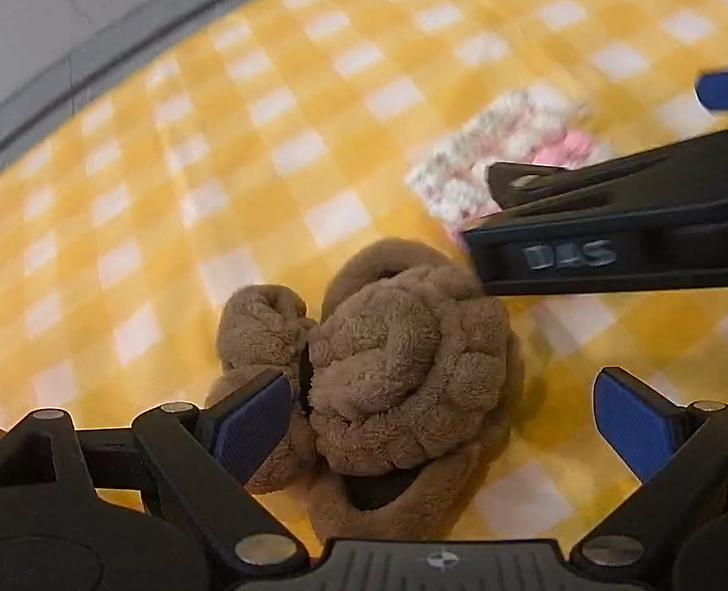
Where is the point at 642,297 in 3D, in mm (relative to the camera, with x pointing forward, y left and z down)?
(226, -114, 3)

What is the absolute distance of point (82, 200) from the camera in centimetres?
35.9

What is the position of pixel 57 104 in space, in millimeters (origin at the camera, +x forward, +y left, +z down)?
(1242, 756, -435)

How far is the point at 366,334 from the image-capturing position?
19.2 centimetres

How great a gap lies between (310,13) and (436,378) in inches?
12.19

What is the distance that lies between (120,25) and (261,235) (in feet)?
4.493

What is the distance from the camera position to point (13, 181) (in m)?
0.404

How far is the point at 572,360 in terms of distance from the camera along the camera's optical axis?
224mm

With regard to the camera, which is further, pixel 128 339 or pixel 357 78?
pixel 357 78

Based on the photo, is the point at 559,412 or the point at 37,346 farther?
the point at 37,346

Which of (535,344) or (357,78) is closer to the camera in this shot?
(535,344)

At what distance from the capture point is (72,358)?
29.6 cm

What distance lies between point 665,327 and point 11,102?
5.401 feet

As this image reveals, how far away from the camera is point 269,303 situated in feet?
0.738

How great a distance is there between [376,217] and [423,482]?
0.136m

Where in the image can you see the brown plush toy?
(396, 381)

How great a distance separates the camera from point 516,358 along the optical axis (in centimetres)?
22.6

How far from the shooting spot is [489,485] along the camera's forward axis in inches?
8.30
